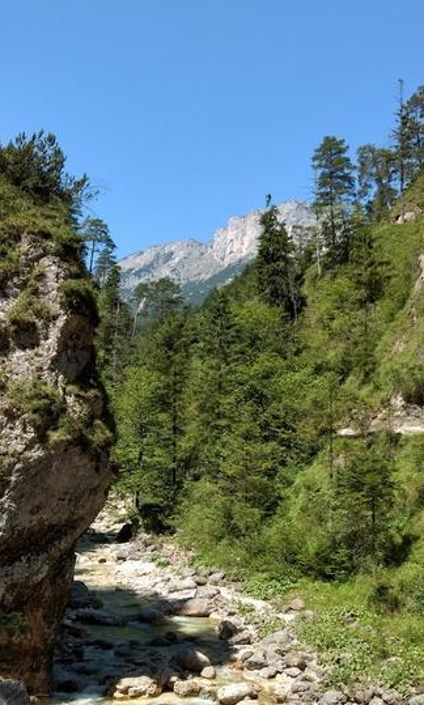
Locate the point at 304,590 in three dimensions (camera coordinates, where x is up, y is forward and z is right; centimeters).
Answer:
(-889, 2256, 344)

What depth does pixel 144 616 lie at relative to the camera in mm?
22013

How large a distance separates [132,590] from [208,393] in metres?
18.3

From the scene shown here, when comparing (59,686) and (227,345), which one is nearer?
(59,686)

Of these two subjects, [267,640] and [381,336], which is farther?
[381,336]

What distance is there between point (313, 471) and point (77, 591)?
13.4m

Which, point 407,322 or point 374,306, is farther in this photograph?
point 374,306

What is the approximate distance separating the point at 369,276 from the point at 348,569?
92.4 ft

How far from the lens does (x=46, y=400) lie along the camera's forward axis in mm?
14499

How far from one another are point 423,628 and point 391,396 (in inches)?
711

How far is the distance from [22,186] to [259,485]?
773 inches

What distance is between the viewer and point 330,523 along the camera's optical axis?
24246 mm

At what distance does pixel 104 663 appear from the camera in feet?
55.9

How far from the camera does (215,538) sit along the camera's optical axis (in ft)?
103

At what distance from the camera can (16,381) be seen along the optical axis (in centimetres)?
1461

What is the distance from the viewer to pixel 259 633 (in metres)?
19.5

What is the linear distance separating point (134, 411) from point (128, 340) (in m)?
37.0

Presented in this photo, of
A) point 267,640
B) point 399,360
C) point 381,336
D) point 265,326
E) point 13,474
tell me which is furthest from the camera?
point 265,326

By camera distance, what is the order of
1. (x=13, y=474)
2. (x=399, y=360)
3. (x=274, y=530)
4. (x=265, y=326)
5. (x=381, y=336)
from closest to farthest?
(x=13, y=474) → (x=274, y=530) → (x=399, y=360) → (x=381, y=336) → (x=265, y=326)

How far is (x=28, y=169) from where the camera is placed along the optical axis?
1794 cm

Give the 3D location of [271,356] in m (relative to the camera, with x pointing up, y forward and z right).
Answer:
(-0.31, 45.34, 4.38)

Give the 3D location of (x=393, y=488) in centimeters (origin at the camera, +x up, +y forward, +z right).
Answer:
(-486, 2168, 646)

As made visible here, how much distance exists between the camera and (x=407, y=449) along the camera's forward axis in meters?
25.5
